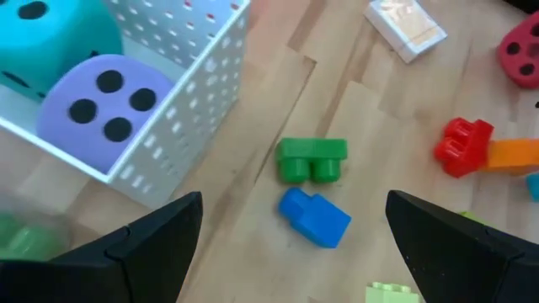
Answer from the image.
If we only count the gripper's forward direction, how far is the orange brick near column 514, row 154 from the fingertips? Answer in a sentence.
Looking down the gripper's axis, the fingertips are behind the orange brick near column 514, row 154 by 17.9 cm.

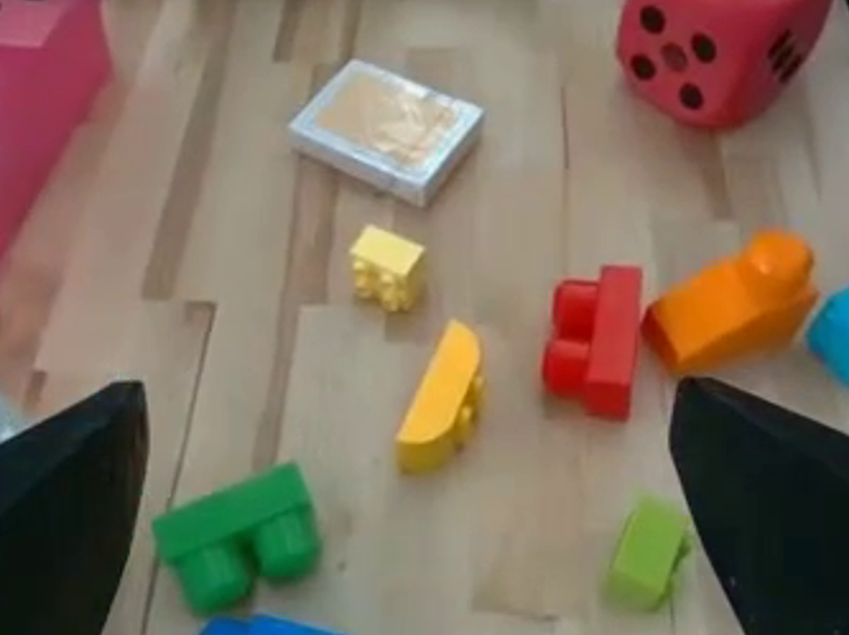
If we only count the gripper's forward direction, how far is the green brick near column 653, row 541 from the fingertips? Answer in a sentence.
Looking down the gripper's axis, the fingertips are behind the green brick near column 653, row 541 by 15.8 cm.

